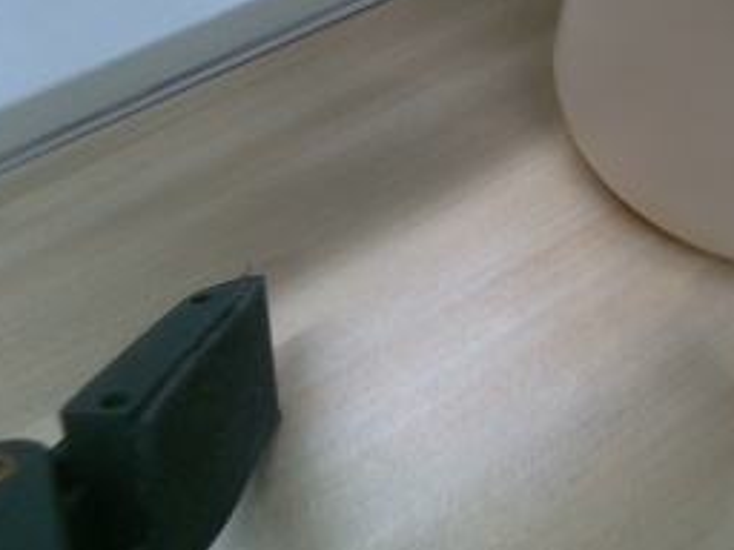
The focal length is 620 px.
**Question:** what is distance of pixel (x=322, y=485) to the camera
[meters] Just the number.
**Answer:** 0.101

**Question:** How far away does pixel (x=729, y=514) sit from the point where this was shot? [meters] Just the number.
**Answer:** 0.091

**Question:** Estimate depth: pixel (x=179, y=250). [meters] Just the number.
**Answer:** 0.123

**Question:** How far apart are pixel (x=133, y=32) and pixel (x=729, y=514) in real space, point to point? [meters] Just the number.
**Answer:** 0.137

